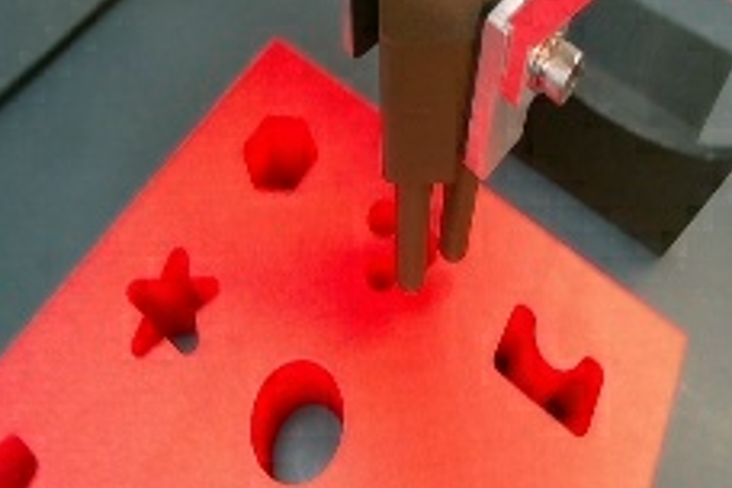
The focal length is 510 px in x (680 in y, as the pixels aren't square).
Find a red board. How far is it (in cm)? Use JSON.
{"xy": [531, 457], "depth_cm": 18.9}
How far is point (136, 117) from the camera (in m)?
0.307
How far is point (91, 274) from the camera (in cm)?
21.0
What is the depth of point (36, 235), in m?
0.270
